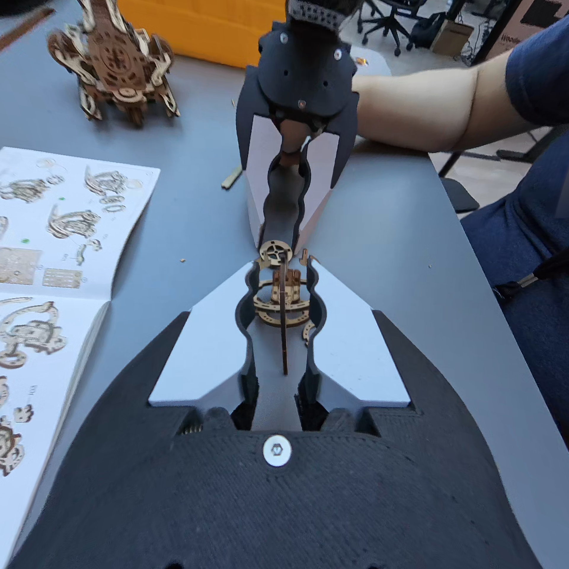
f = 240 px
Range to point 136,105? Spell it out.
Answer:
Two hundred fifty-four millimetres.
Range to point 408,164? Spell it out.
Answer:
Three hundred thirty-five millimetres.
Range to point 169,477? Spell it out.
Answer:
Forty-six millimetres.
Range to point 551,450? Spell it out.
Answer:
One hundred seventy-nine millimetres.
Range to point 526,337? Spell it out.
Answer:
Two hundred fifty-three millimetres.
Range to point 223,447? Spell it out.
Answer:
Fifty-one millimetres.
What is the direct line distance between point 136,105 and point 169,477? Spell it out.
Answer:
Three hundred thirty-six millimetres.
